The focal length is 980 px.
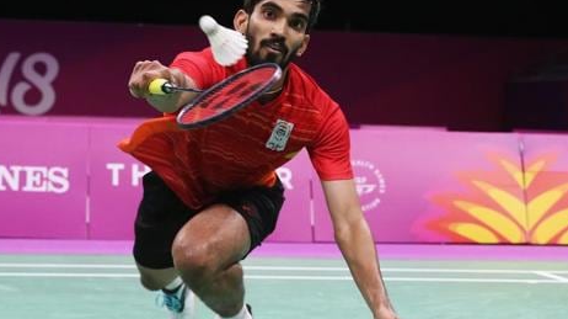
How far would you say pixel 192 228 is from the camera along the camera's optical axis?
11.1 ft

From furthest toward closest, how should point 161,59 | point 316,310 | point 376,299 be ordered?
point 161,59
point 316,310
point 376,299

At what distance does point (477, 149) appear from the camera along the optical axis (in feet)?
26.6

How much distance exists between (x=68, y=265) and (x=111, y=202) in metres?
1.29

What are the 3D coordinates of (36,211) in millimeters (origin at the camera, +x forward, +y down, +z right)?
(7525, 399, -1911)

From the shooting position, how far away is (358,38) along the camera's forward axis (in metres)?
14.8

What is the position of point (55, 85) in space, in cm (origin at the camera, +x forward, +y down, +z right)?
(1399, -106, -327)

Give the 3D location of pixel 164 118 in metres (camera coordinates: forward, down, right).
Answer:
(3.66, -0.15, -0.45)

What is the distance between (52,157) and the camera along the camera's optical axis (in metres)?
7.59

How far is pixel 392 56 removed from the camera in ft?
49.0

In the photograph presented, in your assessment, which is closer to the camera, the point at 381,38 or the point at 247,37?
the point at 247,37

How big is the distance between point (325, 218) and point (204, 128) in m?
4.49

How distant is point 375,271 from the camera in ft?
10.1

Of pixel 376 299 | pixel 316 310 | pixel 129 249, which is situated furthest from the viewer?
pixel 129 249

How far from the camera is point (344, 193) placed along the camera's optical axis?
10.9 ft

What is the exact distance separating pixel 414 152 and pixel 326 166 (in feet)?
15.6

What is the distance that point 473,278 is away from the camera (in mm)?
6265

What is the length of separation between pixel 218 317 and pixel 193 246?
1.23 feet

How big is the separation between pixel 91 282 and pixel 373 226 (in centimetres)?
284

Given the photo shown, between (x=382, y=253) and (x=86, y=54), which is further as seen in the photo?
(x=86, y=54)

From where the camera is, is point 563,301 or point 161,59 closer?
point 563,301

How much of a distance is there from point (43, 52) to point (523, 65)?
7.24 metres

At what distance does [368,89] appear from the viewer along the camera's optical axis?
14.9 m
